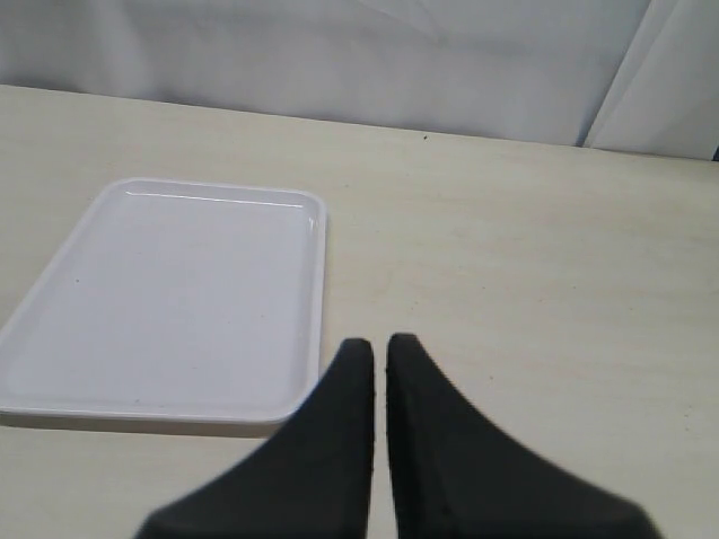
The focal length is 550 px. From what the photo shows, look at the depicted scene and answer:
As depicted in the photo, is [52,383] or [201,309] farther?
[201,309]

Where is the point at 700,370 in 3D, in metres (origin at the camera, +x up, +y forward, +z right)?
(-0.074, 0.416, 0.250)

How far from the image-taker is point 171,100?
0.726 meters

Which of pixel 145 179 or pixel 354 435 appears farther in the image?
pixel 145 179

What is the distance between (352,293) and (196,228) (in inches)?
6.09

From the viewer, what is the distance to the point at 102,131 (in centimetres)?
62.4

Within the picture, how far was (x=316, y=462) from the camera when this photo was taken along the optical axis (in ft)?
0.227

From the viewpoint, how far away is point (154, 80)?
0.710 meters

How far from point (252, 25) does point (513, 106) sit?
0.342 metres

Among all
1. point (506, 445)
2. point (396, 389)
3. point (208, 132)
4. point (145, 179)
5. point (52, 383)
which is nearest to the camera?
point (506, 445)

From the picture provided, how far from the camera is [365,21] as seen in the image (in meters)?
0.658

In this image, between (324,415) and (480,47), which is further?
(480,47)

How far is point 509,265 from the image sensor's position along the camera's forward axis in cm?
49.8

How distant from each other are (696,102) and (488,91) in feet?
0.835

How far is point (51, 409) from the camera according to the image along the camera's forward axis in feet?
1.056

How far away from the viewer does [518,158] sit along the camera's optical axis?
0.696m

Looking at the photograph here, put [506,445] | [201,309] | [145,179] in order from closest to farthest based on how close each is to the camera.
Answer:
[506,445], [201,309], [145,179]

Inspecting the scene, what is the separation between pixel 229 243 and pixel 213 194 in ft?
0.257

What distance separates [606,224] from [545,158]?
159mm

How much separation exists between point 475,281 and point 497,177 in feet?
0.706

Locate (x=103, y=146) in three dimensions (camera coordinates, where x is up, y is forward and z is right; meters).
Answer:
(0.132, 0.594, -0.274)

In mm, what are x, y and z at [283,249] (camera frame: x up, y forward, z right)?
(17, 477, -65)

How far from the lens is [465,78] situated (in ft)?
2.278
